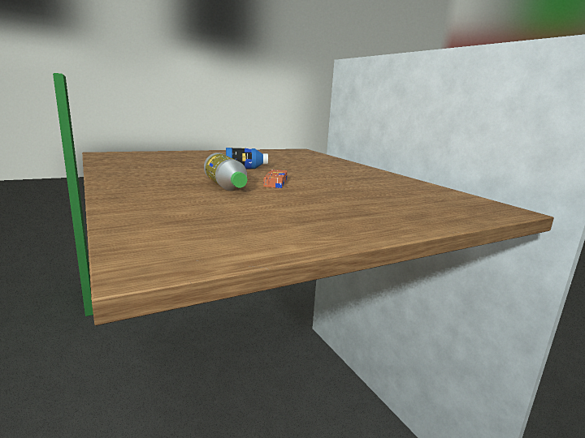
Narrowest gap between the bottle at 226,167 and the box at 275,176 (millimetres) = 47
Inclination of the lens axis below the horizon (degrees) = 18
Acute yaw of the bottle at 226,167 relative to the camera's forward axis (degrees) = 29
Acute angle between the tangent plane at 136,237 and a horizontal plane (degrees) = 0
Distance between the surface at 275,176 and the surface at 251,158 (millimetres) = 183
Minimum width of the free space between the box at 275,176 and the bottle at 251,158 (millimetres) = 98
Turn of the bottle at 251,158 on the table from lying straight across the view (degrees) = 11
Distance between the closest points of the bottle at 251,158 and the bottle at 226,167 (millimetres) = 118
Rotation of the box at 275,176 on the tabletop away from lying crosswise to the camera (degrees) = 84
